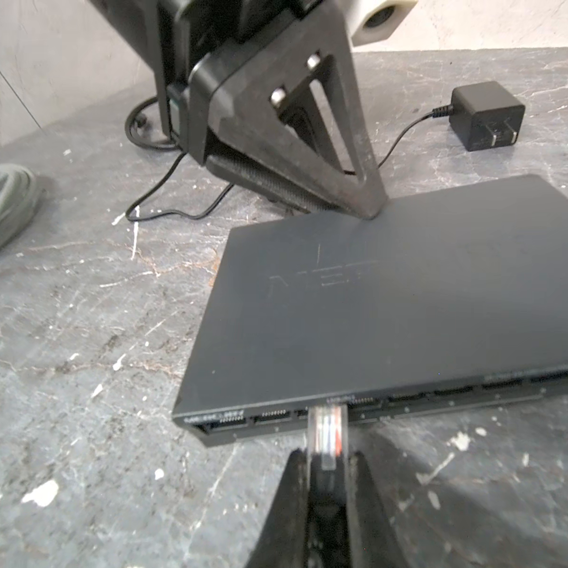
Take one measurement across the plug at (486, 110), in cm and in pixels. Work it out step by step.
True size ~ 5.1 cm
Edge pixels: (482, 83), (492, 148)
Size in pixels = sqrt((492 - 482)**2 + (148 - 83)**2) = 66 px
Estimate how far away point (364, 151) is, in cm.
15.0
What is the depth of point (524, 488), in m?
0.099
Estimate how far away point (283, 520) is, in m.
0.063
